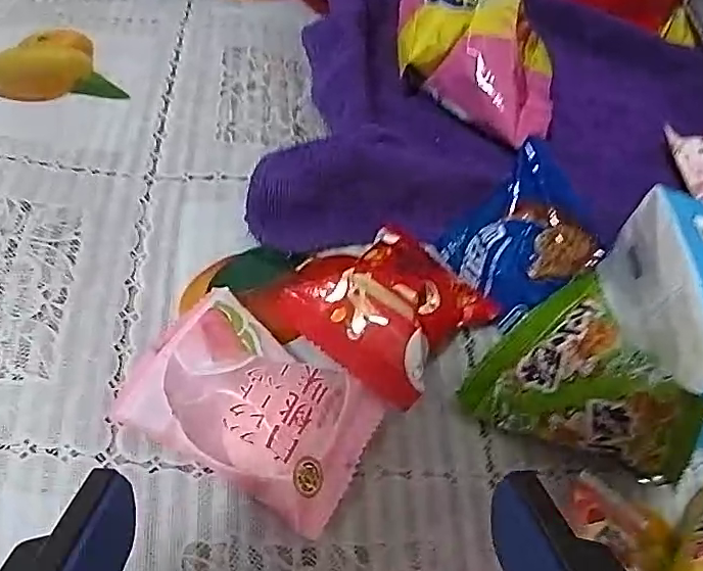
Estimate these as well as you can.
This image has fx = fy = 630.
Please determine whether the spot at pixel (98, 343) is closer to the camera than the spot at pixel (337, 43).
Yes.
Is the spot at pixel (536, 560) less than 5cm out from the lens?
No.
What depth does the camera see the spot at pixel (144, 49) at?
The camera is 29.4cm from the spot at pixel (144, 49).
